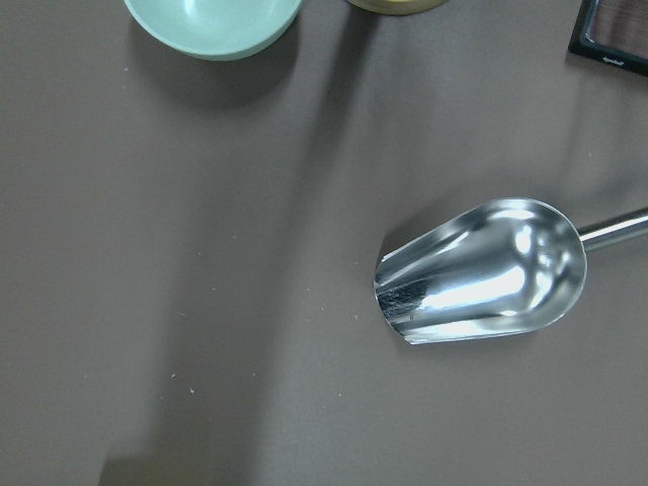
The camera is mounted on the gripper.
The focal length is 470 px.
How far off is the surface at x=294, y=170 from whoever took this picture? [centimetres]
Answer: 37.2cm
How far off is the surface at x=265, y=211 from whoever took this picture? [centimetres]
Answer: 37.3cm
How far off is the surface at x=631, y=404 from whoever took this picture? [centimetres]
Answer: 37.3cm
